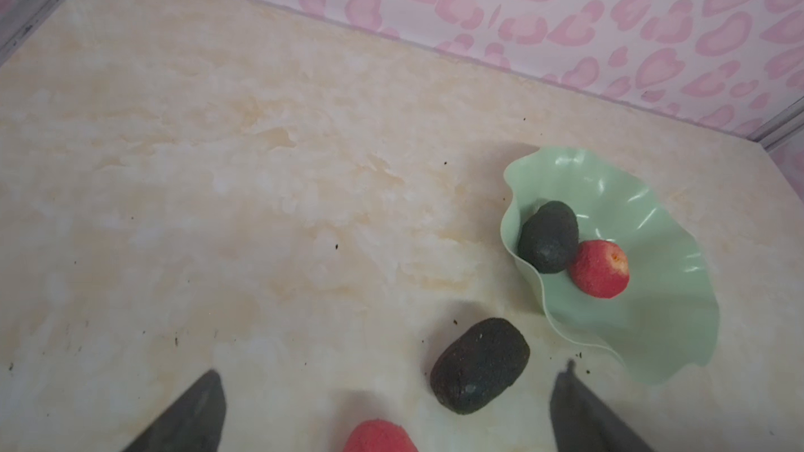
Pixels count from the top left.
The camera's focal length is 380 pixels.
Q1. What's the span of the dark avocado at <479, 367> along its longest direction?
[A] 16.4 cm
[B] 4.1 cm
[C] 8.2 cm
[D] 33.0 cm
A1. [C]

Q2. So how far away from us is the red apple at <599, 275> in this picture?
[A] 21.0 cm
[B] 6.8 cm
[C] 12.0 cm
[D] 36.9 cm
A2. [D]

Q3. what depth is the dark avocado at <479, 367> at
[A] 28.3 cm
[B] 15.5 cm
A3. [A]

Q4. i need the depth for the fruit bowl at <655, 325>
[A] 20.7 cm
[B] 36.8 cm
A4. [B]

